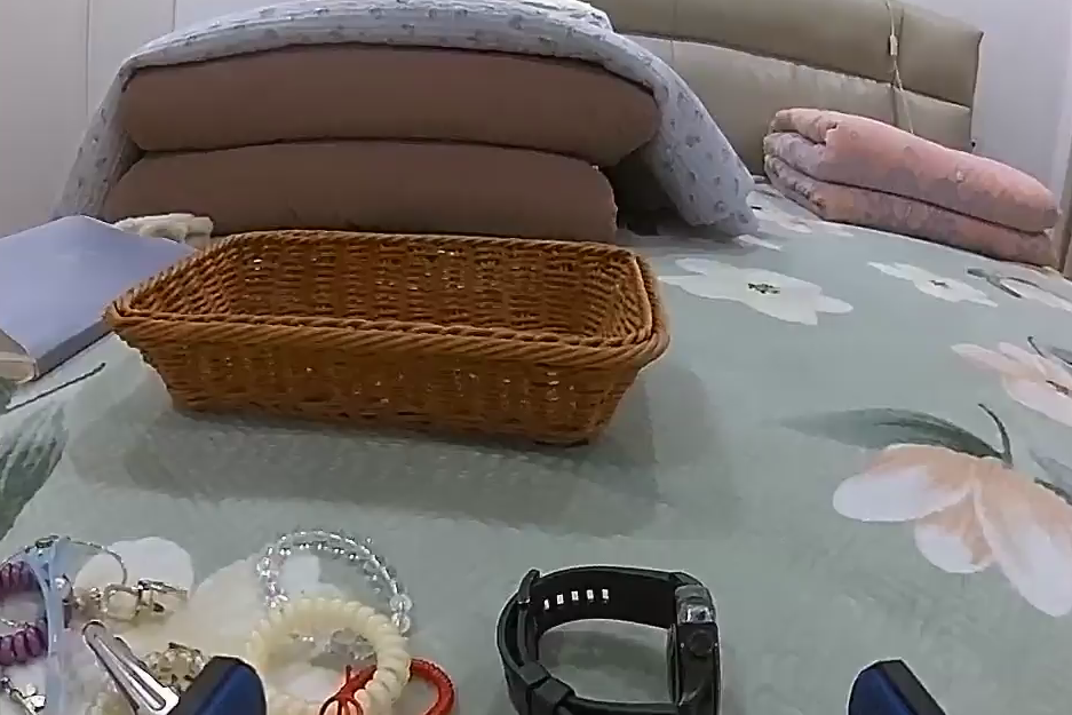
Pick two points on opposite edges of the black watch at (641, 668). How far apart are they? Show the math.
Actual size ≈ 6.0 cm
Edges: (503, 668), (719, 668)
Size in pixels = 719 - 503 = 216 px
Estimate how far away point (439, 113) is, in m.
0.714
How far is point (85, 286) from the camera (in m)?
0.454
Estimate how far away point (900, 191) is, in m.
1.245
